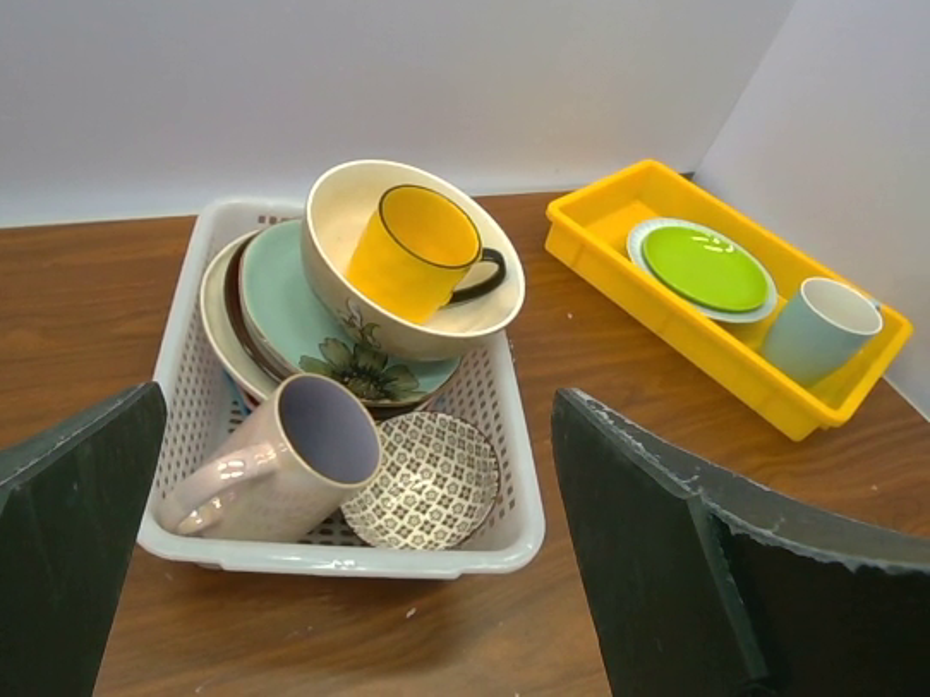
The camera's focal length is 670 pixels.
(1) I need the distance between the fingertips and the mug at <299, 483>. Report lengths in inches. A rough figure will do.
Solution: 11 inches.
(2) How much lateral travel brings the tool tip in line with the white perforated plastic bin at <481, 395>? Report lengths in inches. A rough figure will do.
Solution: Right: 3 inches.
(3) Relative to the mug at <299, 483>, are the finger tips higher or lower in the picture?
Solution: Higher.
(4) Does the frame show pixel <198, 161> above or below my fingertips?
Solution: Above.
